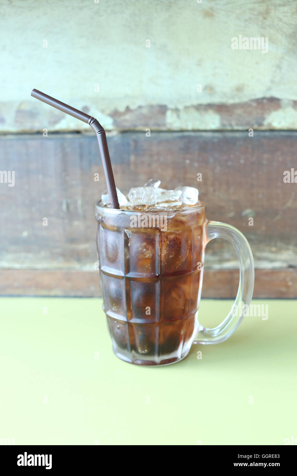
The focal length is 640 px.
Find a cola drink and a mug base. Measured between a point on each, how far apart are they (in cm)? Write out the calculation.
Cola drink: pixel (150, 277), depth ≈ 49.9 cm
Mug base: pixel (151, 362), depth ≈ 52.1 cm
Offset in the image plane ≈ 7.1 cm
Depth offset = 52.1 - 49.9 = 2.2 cm
Total distance = √(offset in the image plane² + depth offset²) = √(7.1² + 2.2²) = 7.4 cm
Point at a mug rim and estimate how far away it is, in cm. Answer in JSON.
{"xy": [149, 211], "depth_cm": 48.9}
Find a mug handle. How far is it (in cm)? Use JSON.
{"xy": [242, 285], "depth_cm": 53.4}
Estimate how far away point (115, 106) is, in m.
0.642
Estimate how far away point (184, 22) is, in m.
0.621
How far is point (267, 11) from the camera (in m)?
0.618
